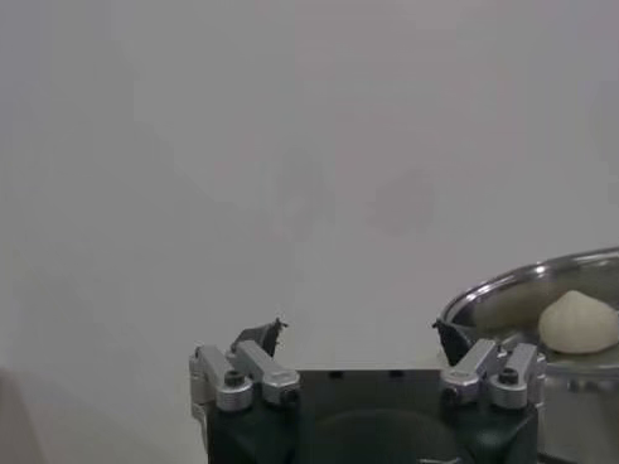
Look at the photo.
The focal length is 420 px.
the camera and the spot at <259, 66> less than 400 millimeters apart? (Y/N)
N
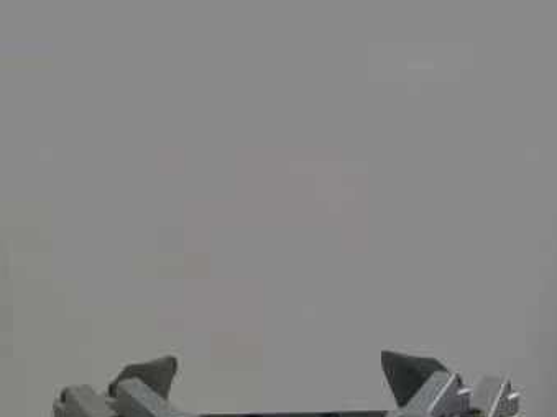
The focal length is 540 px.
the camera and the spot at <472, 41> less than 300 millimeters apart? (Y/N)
N
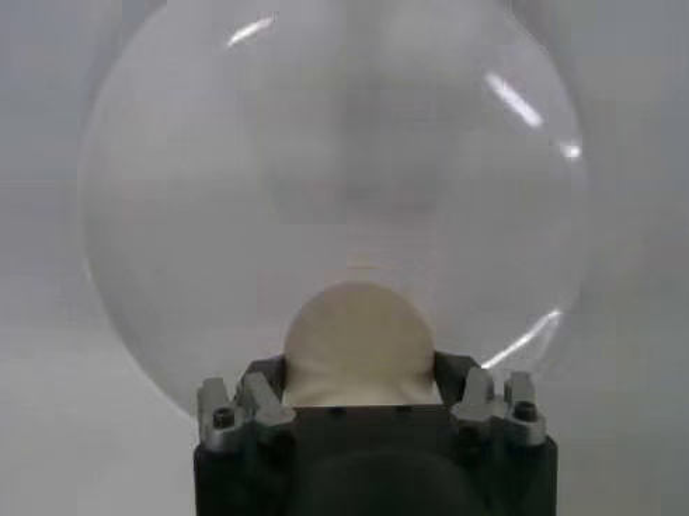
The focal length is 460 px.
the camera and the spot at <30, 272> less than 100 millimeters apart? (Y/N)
N
